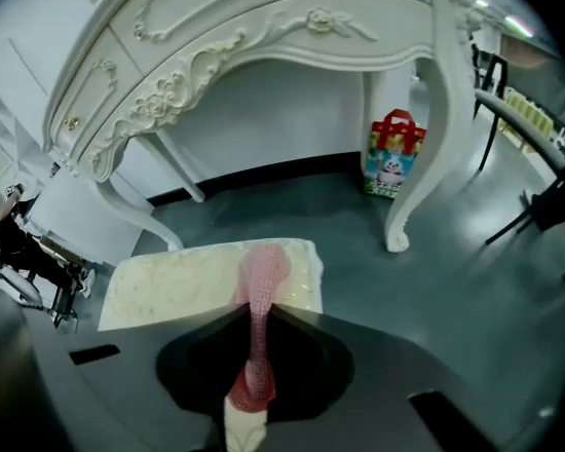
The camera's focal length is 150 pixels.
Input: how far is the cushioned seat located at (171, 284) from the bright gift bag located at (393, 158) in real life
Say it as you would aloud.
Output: sixty-seven centimetres
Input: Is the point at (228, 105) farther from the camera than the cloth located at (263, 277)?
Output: yes
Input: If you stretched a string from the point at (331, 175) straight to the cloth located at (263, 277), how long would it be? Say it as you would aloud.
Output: seventy-seven centimetres
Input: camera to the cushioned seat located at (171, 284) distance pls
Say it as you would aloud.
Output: fourteen centimetres
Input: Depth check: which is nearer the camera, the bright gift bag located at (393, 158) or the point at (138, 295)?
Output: the point at (138, 295)
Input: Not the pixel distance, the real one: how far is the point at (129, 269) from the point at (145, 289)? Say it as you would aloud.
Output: seven centimetres
